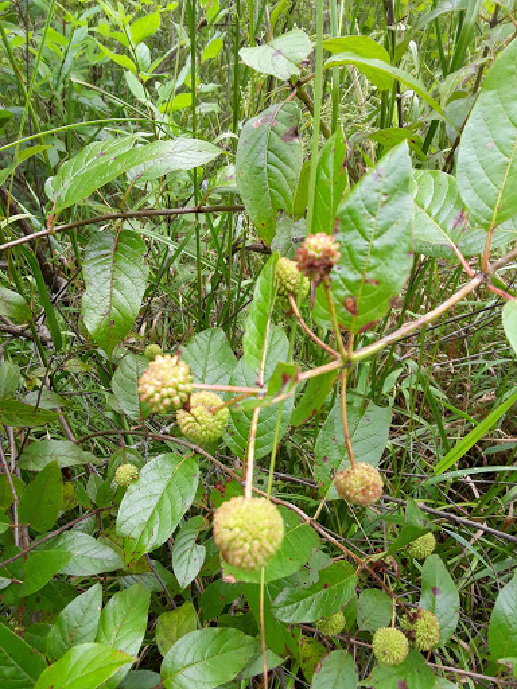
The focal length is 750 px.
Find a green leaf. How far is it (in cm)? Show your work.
Location: (372, 245)
Endpoints: (349, 330), (400, 144)
Span in the image = √((400 − 349)² + (330 − 144)²) = 193 px
True span ≈ 6.9 cm
Depth = focal length × true span / span in the image = 750 × 6.9 / 193 = 26.8 cm
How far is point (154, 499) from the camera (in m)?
0.36
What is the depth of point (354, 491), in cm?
28.9
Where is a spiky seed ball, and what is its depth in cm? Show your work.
Location: (248, 532)
Endpoints: (243, 497), (252, 569)
Span in the image = √((252 − 243)² + (569 − 497)²) = 73 px
True span ≈ 2.4 cm
Depth = focal length × true span / span in the image = 750 × 2.4 / 73 = 24.7 cm
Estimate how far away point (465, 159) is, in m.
0.31
